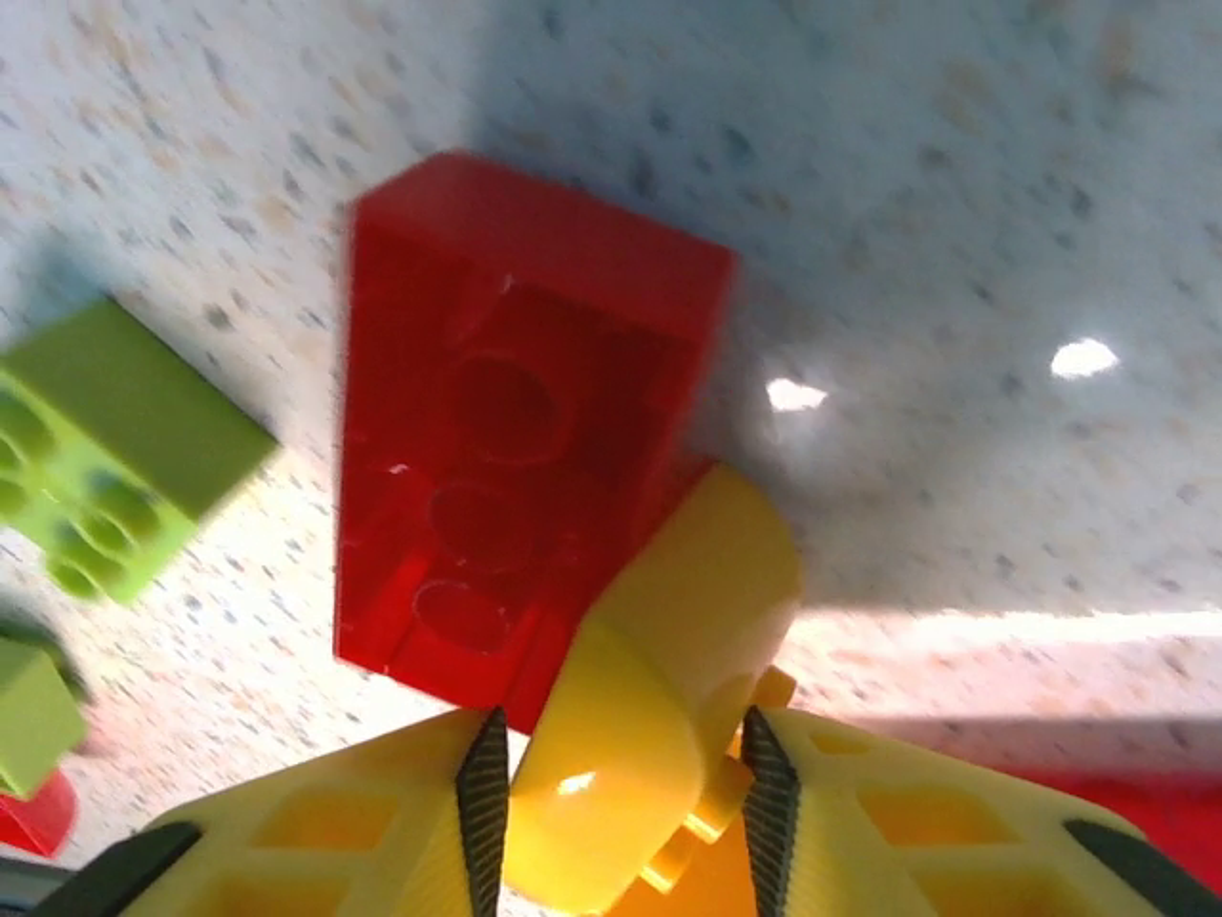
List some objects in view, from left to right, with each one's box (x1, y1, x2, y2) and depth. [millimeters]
- green toy block: [0, 298, 277, 602]; 94 mm
- green toy block: [0, 640, 86, 799]; 168 mm
- red toy block: [0, 770, 76, 858]; 184 mm
- red toy block: [334, 153, 737, 732]; 66 mm
- red toy block: [1022, 774, 1222, 894]; 101 mm

